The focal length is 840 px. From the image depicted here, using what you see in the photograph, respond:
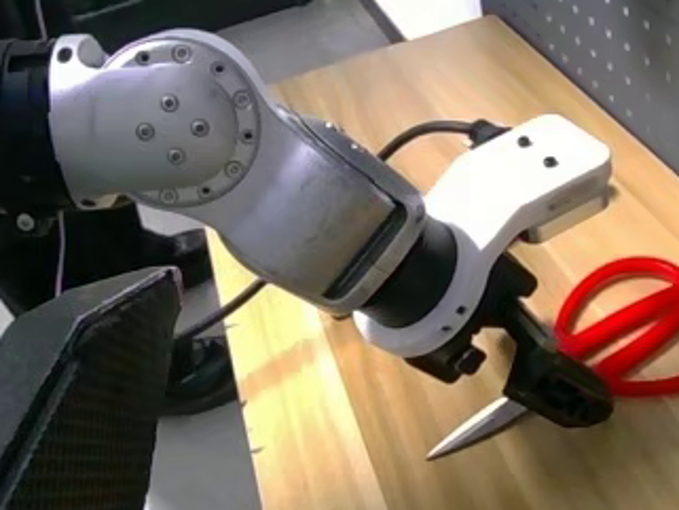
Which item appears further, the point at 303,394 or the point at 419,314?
the point at 303,394

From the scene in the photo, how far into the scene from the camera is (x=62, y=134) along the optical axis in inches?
10.78

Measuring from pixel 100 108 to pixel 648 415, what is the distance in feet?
0.894

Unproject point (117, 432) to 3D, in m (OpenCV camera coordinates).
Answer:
(-0.021, 0.017, 0.082)

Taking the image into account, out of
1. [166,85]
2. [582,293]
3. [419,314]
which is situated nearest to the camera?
[166,85]

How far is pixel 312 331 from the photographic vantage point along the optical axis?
48.4 centimetres

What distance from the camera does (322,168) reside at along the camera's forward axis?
0.286m

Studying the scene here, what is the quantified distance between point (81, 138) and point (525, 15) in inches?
19.69

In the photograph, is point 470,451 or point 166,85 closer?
point 166,85

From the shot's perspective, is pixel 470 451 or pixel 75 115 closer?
pixel 75 115

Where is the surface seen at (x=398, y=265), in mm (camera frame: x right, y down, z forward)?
(23, 4, 314)

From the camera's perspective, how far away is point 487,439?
391 millimetres

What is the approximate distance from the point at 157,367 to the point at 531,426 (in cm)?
32.1

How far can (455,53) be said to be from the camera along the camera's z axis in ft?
2.333

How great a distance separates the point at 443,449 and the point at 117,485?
322 millimetres

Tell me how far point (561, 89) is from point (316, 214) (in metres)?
0.391

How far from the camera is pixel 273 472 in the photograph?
0.412m

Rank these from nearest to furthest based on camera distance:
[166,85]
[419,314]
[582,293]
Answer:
1. [166,85]
2. [419,314]
3. [582,293]

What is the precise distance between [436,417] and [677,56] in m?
0.243

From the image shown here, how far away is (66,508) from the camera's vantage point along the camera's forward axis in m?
0.071

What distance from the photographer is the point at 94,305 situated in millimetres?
84

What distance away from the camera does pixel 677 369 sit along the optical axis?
1.294ft

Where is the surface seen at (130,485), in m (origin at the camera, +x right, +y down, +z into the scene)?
(-0.021, 0.023, 0.085)
